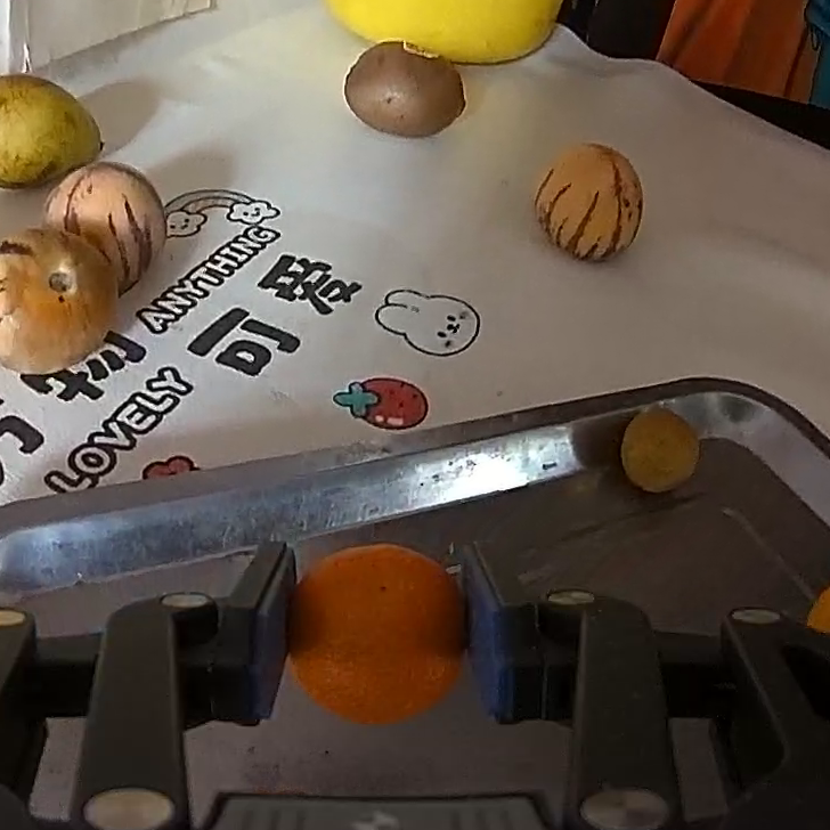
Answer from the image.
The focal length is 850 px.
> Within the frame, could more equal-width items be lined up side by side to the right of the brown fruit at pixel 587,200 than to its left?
no
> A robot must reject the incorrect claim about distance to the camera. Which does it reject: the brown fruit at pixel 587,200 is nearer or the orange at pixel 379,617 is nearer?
the brown fruit is nearer
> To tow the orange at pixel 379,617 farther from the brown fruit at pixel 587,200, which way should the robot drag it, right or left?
left
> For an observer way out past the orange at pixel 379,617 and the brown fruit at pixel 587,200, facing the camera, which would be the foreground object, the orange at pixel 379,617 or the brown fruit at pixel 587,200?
the brown fruit
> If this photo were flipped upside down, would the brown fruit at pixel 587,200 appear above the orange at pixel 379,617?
no
